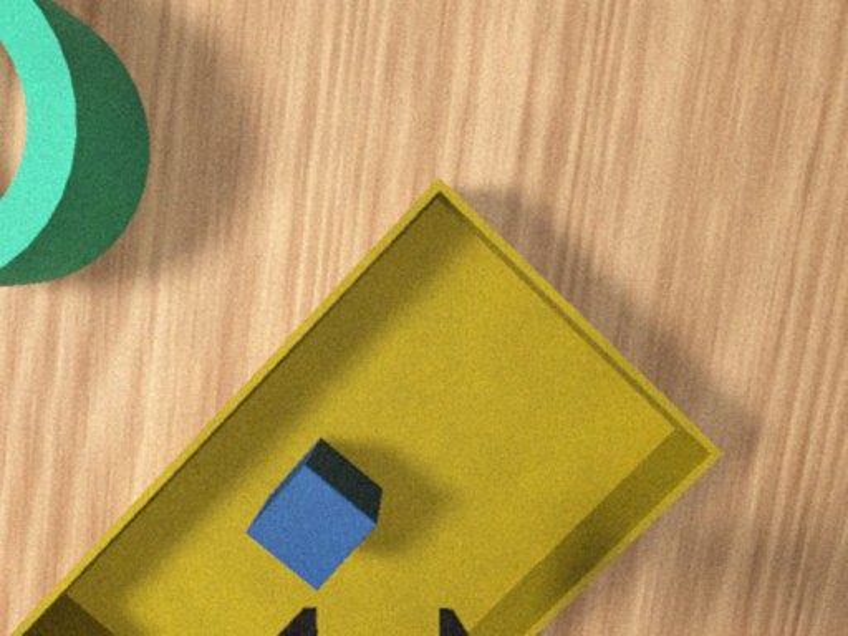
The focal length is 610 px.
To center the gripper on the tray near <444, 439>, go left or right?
right
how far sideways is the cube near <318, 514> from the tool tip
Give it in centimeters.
left 2 cm
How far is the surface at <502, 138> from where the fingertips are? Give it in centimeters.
roughly 17 cm
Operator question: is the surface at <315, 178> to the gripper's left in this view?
yes
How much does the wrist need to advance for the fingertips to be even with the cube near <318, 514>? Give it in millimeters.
roughly 52 mm
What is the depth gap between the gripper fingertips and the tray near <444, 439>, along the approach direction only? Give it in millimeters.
roughly 84 mm
